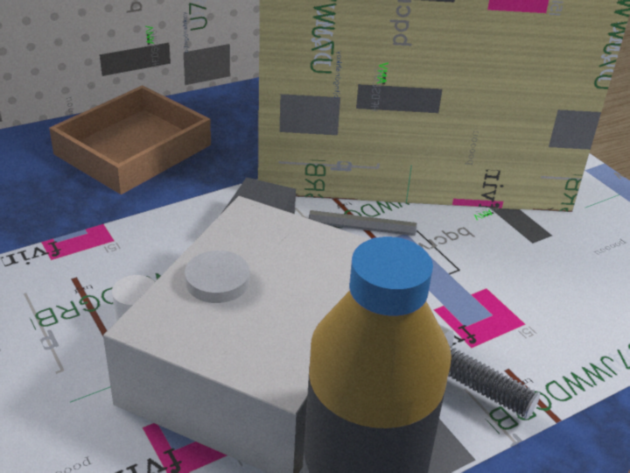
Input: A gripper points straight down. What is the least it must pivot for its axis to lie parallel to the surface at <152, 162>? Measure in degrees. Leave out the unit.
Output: 0
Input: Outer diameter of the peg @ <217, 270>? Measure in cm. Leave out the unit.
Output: 3
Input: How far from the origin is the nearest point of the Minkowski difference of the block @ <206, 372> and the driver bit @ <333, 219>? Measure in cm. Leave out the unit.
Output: 5
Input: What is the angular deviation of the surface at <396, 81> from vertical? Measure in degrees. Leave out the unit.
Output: 0
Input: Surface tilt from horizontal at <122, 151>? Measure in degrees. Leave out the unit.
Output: 0
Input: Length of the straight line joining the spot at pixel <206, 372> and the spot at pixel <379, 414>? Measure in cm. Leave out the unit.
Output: 10
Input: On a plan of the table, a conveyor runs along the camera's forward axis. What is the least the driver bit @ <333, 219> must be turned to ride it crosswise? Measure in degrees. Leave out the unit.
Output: 8
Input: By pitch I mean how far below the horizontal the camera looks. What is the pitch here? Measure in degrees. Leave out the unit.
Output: 38
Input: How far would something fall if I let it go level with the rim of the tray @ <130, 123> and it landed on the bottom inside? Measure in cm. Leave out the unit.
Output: 2
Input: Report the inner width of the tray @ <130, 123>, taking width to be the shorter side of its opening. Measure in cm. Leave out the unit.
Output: 7
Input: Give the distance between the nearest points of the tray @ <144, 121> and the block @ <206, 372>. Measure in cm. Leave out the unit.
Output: 11
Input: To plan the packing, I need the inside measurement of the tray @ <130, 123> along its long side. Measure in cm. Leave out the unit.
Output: 8
